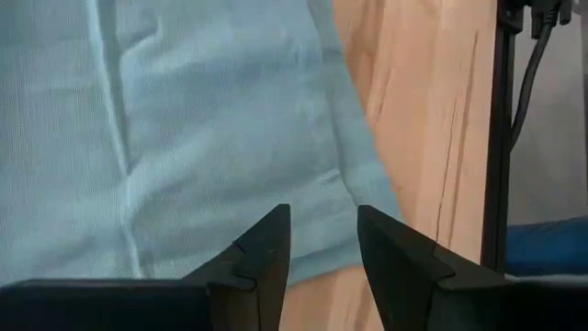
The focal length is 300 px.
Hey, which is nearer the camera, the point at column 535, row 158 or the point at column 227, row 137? the point at column 227, row 137
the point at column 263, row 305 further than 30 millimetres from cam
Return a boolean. true
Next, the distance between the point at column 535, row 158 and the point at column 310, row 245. 1390 millimetres
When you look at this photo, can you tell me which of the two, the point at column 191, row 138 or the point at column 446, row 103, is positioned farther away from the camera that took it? the point at column 446, row 103
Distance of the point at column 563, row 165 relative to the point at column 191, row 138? 1556 millimetres
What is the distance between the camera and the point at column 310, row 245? 156 millimetres
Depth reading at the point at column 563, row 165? 1203 millimetres
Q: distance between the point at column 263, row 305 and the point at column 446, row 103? 197 millimetres
